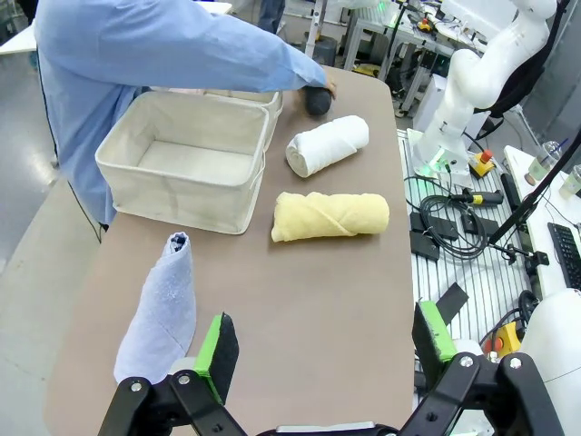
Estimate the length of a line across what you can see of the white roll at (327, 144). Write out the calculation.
Actual span ≈ 8.5 cm
Opposite edges: (319, 126), (336, 161)
Apparent span = √((336 - 319)² + (161 - 126)²) = 39 px
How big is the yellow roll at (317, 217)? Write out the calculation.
Actual span ≈ 21.6 cm
Opposite edges: (274, 217), (388, 217)
Apparent span = 388 - 274 = 114 px
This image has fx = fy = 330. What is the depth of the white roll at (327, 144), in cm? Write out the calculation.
Depth = focal length · actual span / apparent span = 330 · 8.5 / 39 = 71.9 cm
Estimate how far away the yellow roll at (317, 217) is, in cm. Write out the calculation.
Depth = focal length · actual span / apparent span = 330 · 21.6 / 114 = 62.5 cm
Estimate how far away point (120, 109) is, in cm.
59.1
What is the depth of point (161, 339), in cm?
41.0
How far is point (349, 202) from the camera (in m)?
0.595
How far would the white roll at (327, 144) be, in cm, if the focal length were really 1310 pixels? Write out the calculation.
Depth = focal length · actual span / apparent span = 1310 · 8.5 / 39 = 285.5 cm
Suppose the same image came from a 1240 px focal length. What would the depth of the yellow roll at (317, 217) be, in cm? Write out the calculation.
Depth = focal length · actual span / apparent span = 1240 · 21.6 / 114 = 234.9 cm
